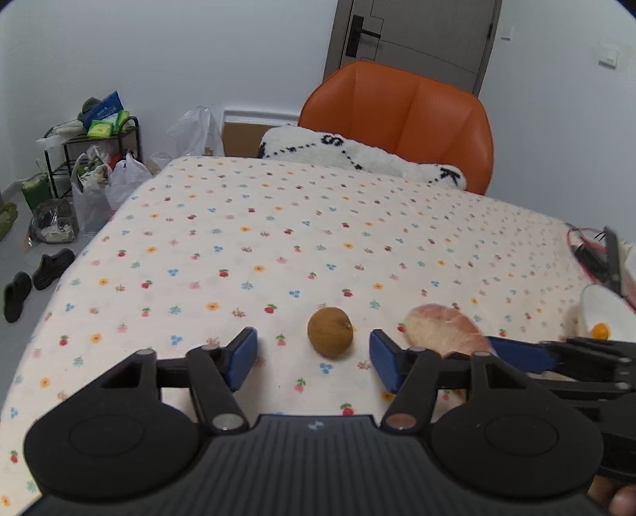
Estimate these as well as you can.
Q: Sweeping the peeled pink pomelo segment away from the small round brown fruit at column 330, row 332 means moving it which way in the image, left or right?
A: right
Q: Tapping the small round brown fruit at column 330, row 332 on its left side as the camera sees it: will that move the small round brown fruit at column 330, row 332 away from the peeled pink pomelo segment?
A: no
